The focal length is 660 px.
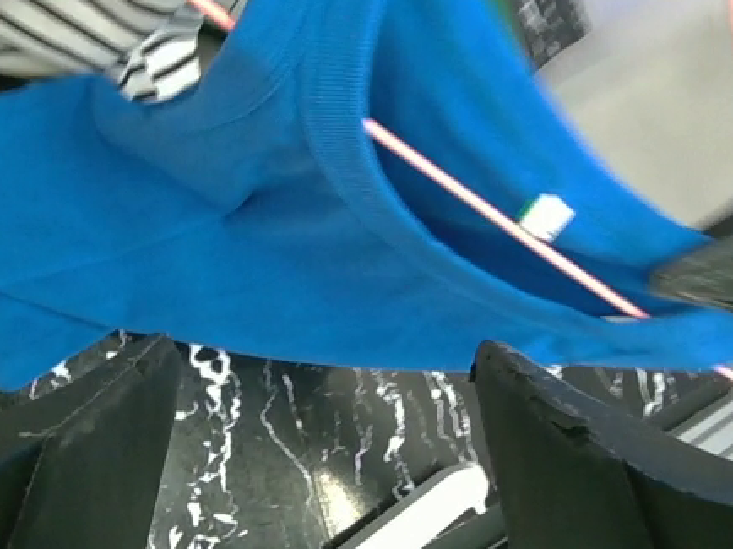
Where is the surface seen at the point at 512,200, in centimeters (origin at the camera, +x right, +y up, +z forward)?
(5.7, 2.9, 25.9)

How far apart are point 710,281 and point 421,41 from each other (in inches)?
5.90

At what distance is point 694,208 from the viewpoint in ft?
1.762

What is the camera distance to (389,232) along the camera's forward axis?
266 mm

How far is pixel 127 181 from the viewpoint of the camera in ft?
1.221

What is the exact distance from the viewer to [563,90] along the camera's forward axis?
55.5 cm

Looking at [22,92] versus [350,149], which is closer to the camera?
[350,149]

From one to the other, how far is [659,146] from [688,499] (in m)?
0.513

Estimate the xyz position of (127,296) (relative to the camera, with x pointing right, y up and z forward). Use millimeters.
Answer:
(-139, -13, 375)

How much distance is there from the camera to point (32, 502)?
0.073 m

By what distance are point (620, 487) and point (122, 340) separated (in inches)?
14.78

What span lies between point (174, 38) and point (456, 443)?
0.370 m

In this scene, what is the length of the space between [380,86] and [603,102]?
345 millimetres

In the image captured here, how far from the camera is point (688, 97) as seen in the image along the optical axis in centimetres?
48.6

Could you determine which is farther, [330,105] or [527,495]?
[330,105]

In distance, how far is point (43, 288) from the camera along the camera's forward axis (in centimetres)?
36.0

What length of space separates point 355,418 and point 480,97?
30.8 cm

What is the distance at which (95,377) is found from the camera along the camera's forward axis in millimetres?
111

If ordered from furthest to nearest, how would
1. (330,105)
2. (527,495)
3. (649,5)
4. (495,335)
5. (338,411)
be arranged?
(649,5) → (338,411) → (495,335) → (330,105) → (527,495)

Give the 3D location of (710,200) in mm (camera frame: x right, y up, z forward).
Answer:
(269, 58, 524)

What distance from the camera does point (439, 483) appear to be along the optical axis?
49.2cm

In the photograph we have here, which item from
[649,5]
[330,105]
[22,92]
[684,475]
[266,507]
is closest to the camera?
[684,475]

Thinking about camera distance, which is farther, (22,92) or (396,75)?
(22,92)
